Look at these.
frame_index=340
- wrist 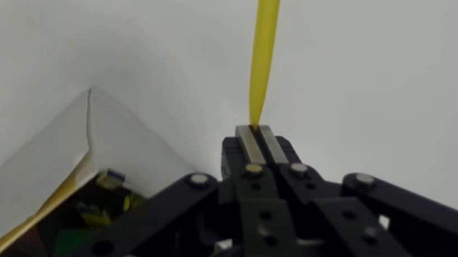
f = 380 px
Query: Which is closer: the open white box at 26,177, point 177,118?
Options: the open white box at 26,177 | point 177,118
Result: the open white box at 26,177
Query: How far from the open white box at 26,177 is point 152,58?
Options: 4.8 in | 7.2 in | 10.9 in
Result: 4.8 in
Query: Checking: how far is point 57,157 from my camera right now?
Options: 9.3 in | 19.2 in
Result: 9.3 in
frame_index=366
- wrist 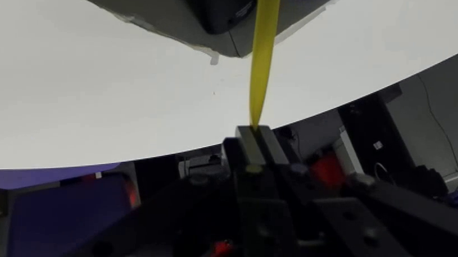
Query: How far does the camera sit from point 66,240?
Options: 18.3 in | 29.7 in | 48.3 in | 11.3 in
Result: 48.3 in
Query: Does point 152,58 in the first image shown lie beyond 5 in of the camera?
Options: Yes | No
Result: Yes
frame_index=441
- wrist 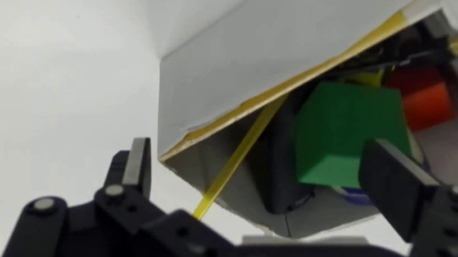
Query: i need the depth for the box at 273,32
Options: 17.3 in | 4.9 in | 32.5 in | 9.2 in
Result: 9.2 in
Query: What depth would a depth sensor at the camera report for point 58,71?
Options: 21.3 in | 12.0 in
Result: 12.0 in
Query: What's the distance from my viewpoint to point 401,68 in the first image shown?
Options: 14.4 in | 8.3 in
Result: 14.4 in
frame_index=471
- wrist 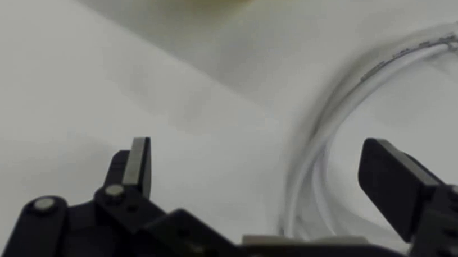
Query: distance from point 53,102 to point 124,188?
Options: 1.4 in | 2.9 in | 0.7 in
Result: 2.9 in
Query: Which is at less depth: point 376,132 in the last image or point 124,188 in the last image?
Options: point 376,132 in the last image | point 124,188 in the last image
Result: point 124,188 in the last image
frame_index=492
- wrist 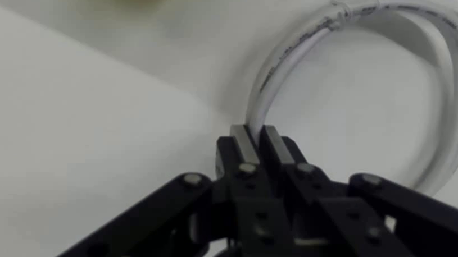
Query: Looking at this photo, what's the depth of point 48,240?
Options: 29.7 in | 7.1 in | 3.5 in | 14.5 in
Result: 7.1 in
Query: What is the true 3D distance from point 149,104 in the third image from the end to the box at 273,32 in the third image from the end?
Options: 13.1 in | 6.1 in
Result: 6.1 in
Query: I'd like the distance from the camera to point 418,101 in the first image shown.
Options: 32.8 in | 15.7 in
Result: 15.7 in
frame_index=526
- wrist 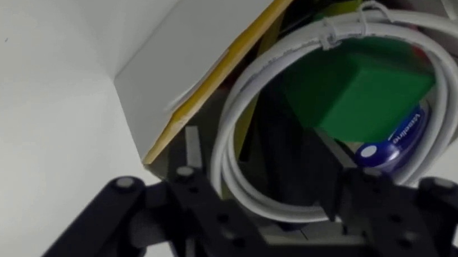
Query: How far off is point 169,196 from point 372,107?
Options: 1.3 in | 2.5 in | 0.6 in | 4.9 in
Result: 4.9 in
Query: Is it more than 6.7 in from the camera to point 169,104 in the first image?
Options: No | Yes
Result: Yes
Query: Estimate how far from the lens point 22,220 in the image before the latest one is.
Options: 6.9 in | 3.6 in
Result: 6.9 in
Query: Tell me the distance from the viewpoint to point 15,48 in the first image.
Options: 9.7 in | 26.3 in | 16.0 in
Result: 9.7 in
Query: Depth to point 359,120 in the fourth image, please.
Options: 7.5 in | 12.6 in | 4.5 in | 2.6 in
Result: 7.5 in
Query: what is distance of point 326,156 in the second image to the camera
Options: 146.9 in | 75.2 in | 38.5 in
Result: 146.9 in
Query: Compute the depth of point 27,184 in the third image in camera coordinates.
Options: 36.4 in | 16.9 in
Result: 16.9 in
